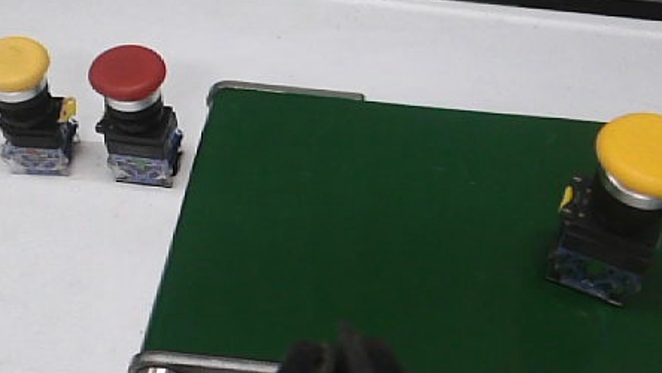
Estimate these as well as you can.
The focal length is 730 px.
To widen the gap between the red button at 127,73 and the yellow button at 650,152 by nudging only the yellow button at 650,152, which side of the yellow button at 650,152 do you touch, right or left, in the camera's view?
A) left B) right
=> A
If you scanned the image starting at its right edge, which would you reach last, the red button at 127,73 or the yellow button at 650,152?
A) the yellow button B) the red button
=> B
Which has less clearance from the photo's top edge, the yellow button at 650,152 or the red button at 127,73?
A) the red button B) the yellow button
=> A
Going from the bottom of the image toward the top, which do you get to later: the yellow button at 650,152 or the red button at 127,73?
A) the yellow button B) the red button
=> B
